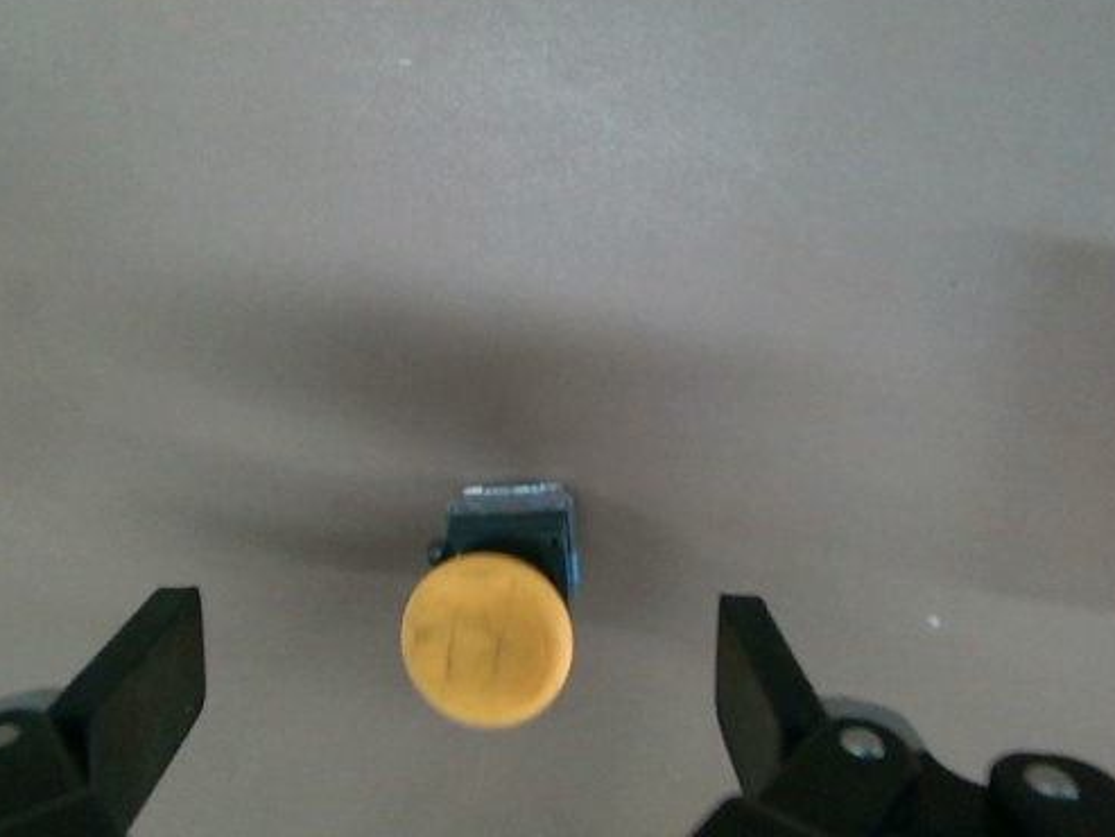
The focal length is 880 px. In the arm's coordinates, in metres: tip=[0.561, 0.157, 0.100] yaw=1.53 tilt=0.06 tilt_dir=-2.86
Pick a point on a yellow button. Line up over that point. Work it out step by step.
Yellow button: at (487, 636)
Going straight down, the gripper lands at: (479, 553)
Error right in the image ≈ 0.002 m
Error up in the image ≈ -0.017 m
Image right, in the arm's axes = (cos(yaw), sin(yaw)) = (cos(1.53), sin(1.53)) = (0.041, 0.999)
Image up, in the arm's axes = (-sin(yaw), cos(yaw)) = (-0.999, 0.041)
Move = error right · image right + error up · image up = 0.002 · (0.041, 0.999) + (-0.017) · (-0.999, 0.041) = (0.017, 0.001) m
Target = tip + move = (0.561, 0.157) + (0.017, 0.001) = (0.578, 0.158) m
Distance to move = √(0.017² + 0.001²) = 0.017 m
Already lined up (within 0.02 m)? 0.017 < 0.02, so yes
